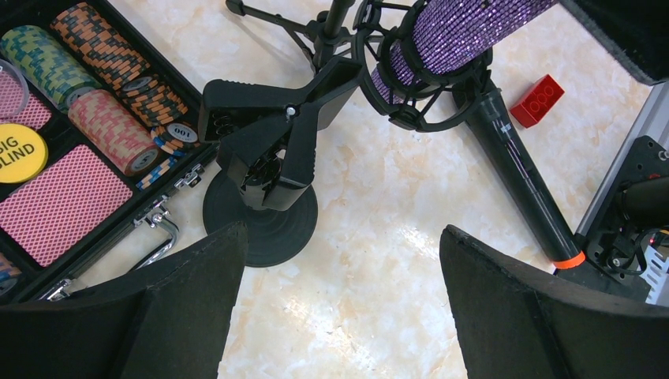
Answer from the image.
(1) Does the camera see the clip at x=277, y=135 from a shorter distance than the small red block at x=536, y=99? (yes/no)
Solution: yes
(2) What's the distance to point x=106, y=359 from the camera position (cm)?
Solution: 6.3cm
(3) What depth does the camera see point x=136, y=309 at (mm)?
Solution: 72mm
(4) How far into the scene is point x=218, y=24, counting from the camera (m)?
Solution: 0.365m
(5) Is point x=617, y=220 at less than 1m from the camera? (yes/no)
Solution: yes
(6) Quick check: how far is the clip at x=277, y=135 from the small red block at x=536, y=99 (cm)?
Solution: 39.7cm
